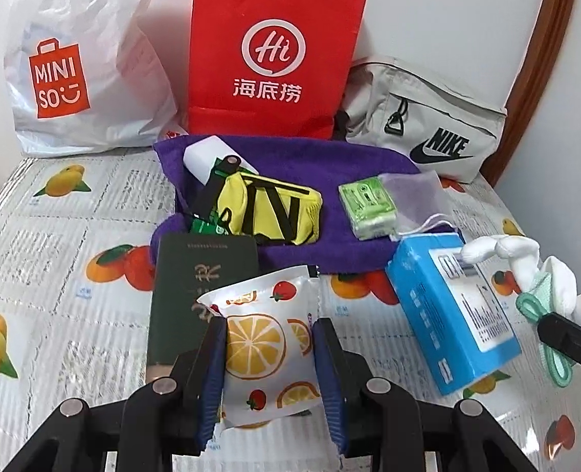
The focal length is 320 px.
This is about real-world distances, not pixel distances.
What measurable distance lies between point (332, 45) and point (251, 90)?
0.435ft

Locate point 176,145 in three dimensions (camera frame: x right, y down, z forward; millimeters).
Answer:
(-141, -114, 364)

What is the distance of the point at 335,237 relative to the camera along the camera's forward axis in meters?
0.36

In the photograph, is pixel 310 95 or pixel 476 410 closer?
pixel 476 410

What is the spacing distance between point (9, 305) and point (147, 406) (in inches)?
10.62

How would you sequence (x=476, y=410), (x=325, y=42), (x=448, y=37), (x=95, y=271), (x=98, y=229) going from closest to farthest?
(x=476, y=410)
(x=95, y=271)
(x=98, y=229)
(x=325, y=42)
(x=448, y=37)

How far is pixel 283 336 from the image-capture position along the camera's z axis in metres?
0.12

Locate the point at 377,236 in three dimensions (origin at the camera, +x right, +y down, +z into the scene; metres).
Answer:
(0.102, 0.000, 0.362)

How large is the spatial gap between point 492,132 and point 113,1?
656 mm

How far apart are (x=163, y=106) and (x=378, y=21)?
0.41 metres

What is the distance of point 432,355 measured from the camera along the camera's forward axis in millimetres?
262

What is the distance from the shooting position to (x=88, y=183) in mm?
338

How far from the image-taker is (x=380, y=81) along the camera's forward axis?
0.44 metres

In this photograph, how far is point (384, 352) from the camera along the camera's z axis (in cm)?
27.2

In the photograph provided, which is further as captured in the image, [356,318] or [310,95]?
[310,95]

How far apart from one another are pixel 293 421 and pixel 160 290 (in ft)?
0.46

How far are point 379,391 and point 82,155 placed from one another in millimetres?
473

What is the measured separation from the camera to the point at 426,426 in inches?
2.50

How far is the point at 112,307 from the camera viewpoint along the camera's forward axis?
0.24 m

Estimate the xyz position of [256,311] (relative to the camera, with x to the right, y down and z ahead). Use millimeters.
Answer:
(-14, 30, 123)

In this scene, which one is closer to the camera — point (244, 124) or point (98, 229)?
point (98, 229)

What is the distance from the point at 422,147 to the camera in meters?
0.49

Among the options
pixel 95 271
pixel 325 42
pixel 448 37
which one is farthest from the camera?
pixel 448 37
